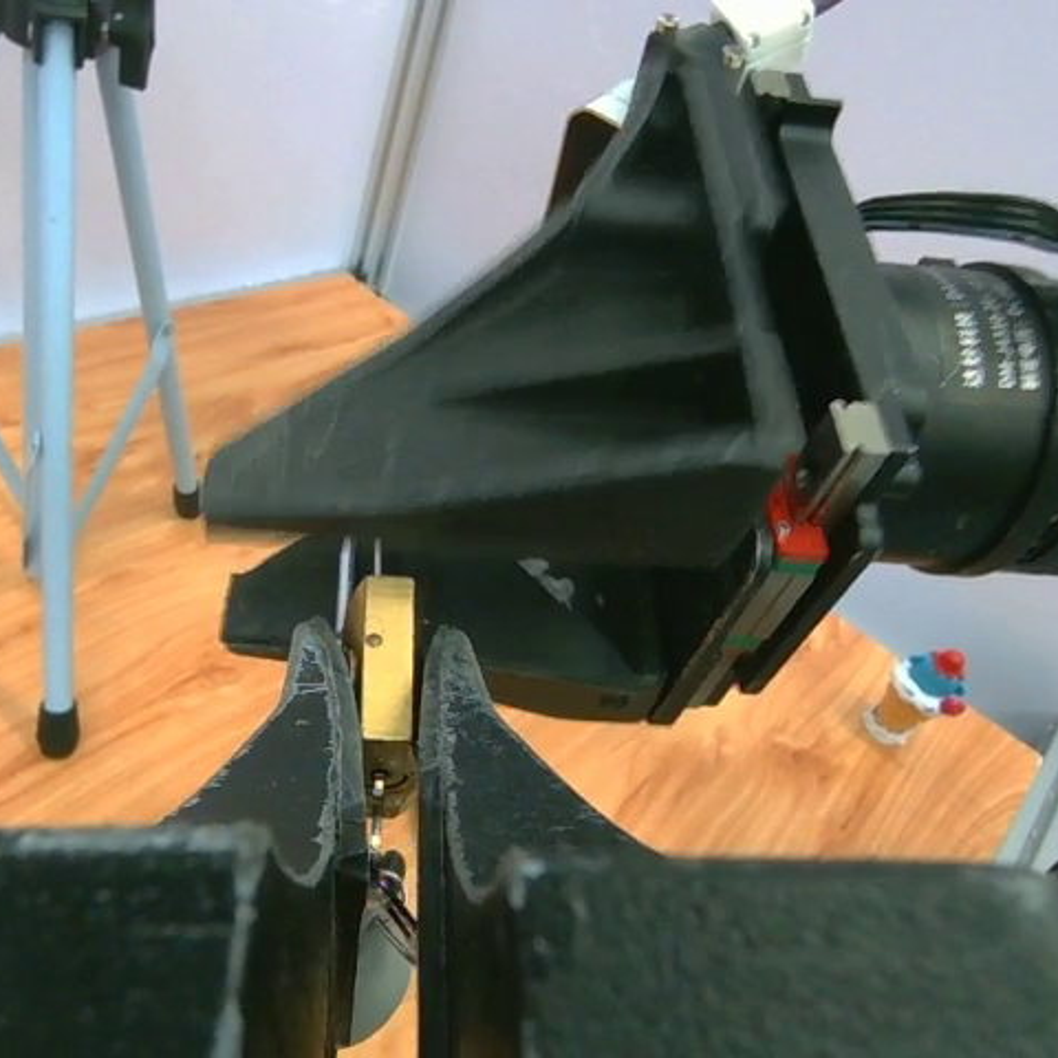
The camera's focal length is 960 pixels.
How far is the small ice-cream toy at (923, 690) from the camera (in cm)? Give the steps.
Real size: about 7.1 cm
Endpoints: (865, 721), (964, 669)
Size in the image = sqrt((964 - 865)^2 + (721 - 669)^2) = 112 px
Distance from the camera = focal length * real size / size in the image = 960 * 7.1 / 112 = 60.9 cm
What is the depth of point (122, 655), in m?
0.513
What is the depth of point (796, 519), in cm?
13.3
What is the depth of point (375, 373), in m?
0.148
